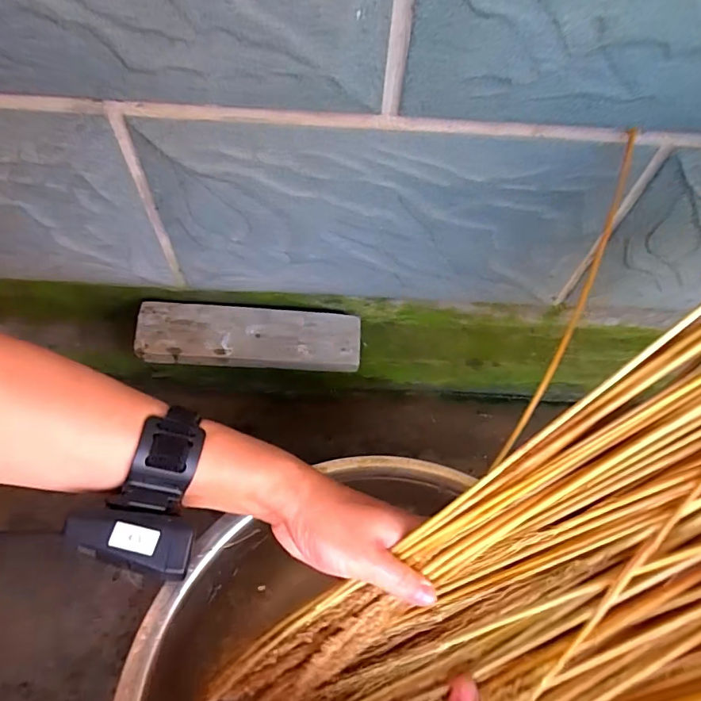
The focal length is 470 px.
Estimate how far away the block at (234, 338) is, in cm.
53.3
